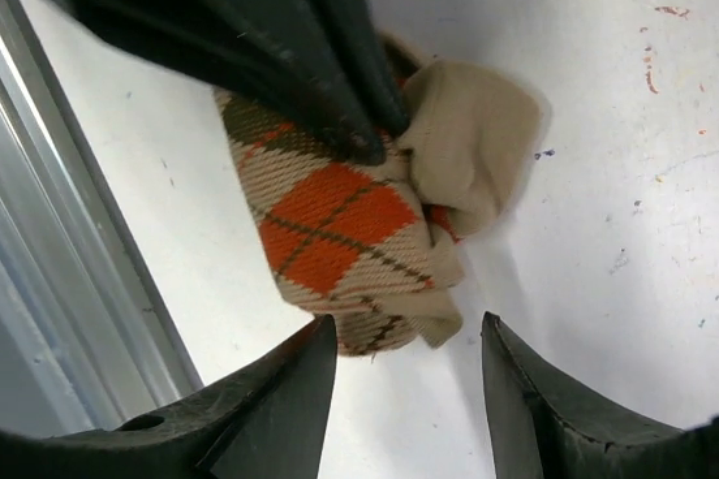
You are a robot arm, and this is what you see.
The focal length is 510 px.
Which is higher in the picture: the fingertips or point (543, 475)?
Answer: The fingertips.
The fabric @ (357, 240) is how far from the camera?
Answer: 14.4 centimeters.
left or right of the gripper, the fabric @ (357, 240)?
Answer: Left.
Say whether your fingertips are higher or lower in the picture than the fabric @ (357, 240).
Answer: Lower.
